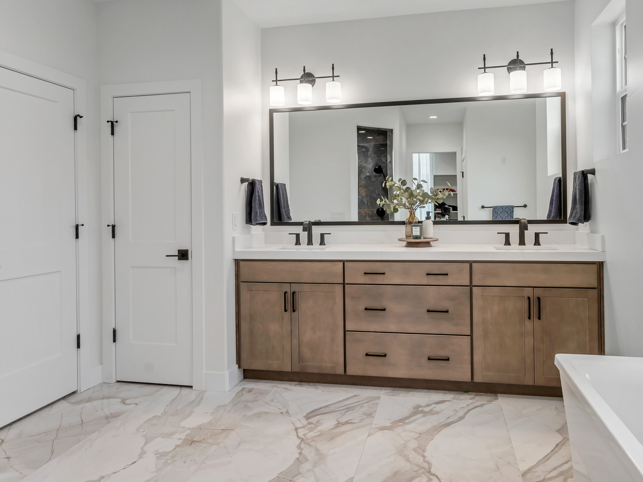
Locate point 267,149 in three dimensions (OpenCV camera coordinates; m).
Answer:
(-0.40, -0.69, 3.69)

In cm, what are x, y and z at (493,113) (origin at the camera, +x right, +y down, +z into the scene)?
(119, -88, 327)

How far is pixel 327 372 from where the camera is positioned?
3.14 meters

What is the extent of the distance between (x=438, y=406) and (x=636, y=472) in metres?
1.79

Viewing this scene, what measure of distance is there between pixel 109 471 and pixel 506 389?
2116mm

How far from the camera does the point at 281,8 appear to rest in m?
3.26

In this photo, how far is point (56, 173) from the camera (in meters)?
2.99

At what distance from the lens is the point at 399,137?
11.3 ft

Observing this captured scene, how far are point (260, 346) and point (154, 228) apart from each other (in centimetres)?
101

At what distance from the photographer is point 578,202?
2.85 meters

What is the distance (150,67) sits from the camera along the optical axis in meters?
3.15

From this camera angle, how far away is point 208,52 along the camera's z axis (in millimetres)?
3028

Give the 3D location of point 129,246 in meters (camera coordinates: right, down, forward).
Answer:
(-1.22, 0.03, 3.26)

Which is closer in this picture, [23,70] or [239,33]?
[23,70]

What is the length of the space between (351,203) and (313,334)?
0.98 m

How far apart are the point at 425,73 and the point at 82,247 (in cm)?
254

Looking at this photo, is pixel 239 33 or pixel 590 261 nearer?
pixel 590 261

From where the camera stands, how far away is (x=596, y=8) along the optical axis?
2602 mm

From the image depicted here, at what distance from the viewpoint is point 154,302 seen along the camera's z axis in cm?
325

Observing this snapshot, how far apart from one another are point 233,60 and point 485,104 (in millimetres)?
1721
